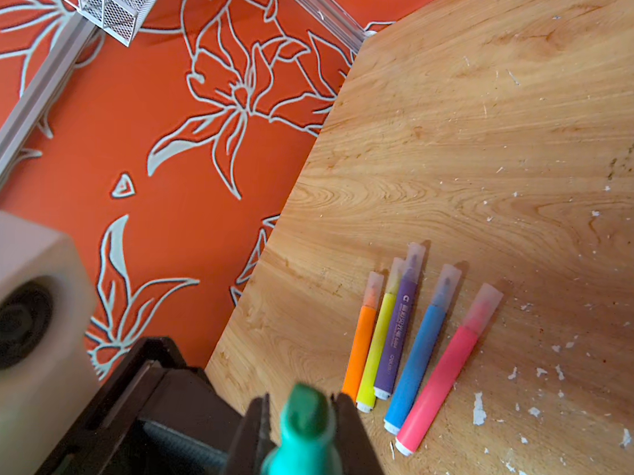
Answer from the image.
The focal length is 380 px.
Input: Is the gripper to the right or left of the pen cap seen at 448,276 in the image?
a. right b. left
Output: b. left
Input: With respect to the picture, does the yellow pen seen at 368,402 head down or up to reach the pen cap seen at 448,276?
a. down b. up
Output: b. up
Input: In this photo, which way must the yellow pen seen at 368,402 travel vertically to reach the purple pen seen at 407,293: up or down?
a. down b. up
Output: b. up
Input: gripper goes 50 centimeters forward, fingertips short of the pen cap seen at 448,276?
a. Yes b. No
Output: b. No
